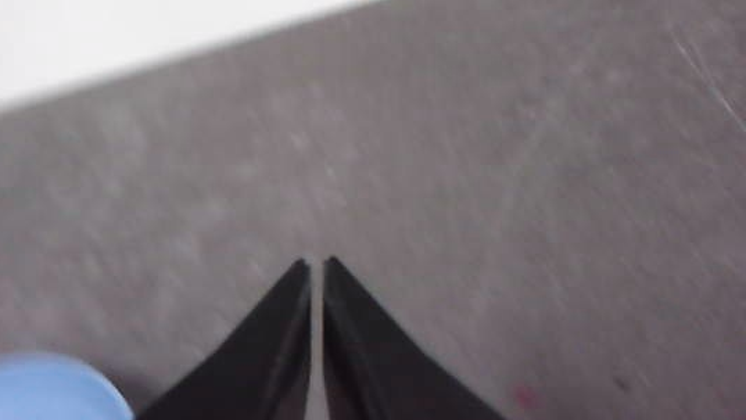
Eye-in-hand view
Prompt: What is the depth gap between the gripper fingertips and the blue plate at 20,401, along the approach direction only? Answer in centimeters.
Response: 14.1 centimeters

Prompt: Quick one: is the blue plate at 20,401 leftward of the tool tip? Write 1 for yes and 0 for no.
Response: 1

Prompt: To aim the TCP right at the blue plate at 20,401, is that up or down in the image?
Response: down

